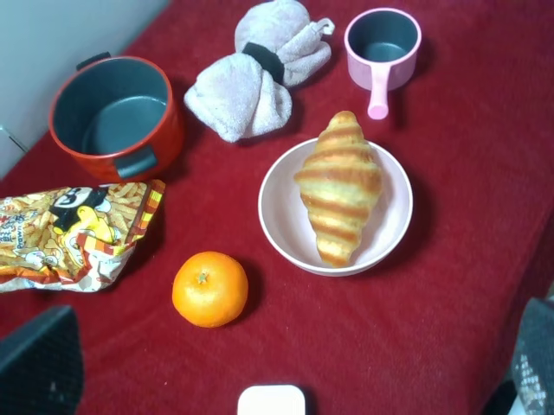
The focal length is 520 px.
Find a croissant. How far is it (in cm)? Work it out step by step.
Pixel: (339, 179)
Edges: (303, 201), (380, 176)
Apparent span = sqrt((380 - 303)**2 + (201 - 176)**2) = 81 px
Physical span ~ 7.7 cm
Depth = focal length * physical span / apparent span = 520 * 7.7 / 81 = 49.4 cm
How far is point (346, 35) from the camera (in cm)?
63.1
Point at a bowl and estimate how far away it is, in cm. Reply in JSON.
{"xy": [281, 209], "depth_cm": 55.3}
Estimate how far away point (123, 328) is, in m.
0.551
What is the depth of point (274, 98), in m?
0.597
